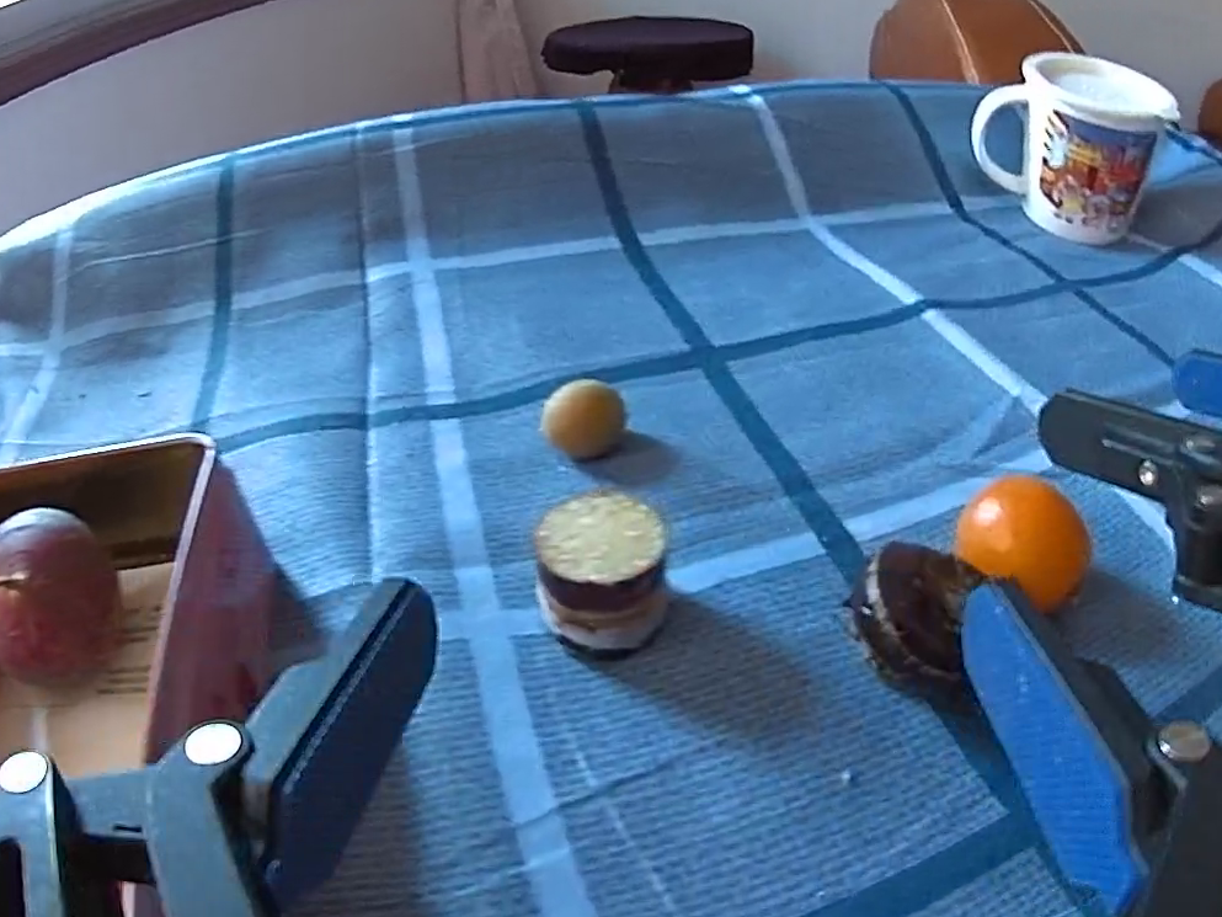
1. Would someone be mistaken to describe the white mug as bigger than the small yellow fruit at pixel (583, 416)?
no
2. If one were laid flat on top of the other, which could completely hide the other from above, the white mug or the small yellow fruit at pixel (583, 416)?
the white mug
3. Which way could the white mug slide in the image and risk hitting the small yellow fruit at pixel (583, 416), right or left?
left
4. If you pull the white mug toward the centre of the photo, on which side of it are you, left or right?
left
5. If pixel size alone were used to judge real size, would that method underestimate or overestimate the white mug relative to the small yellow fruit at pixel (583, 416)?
underestimate
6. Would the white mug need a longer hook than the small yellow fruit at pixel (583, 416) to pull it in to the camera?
yes
